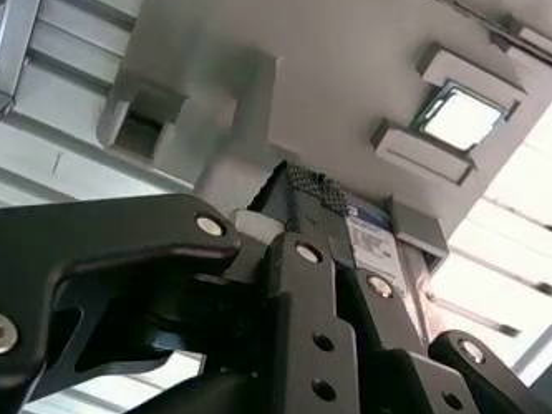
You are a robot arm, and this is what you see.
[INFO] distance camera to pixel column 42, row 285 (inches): 3.3
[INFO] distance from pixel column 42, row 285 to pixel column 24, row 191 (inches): 13.5
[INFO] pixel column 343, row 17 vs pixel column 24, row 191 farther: pixel column 24, row 191
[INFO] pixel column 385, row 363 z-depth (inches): 4.2
